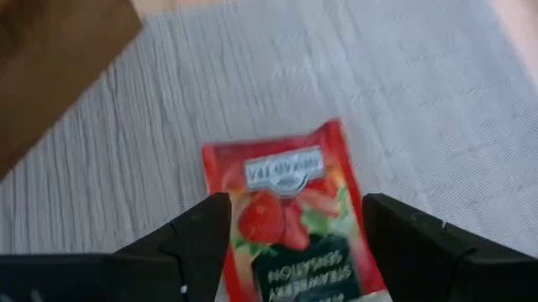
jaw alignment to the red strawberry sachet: 0.1 cm to the right; 2.4 cm down.
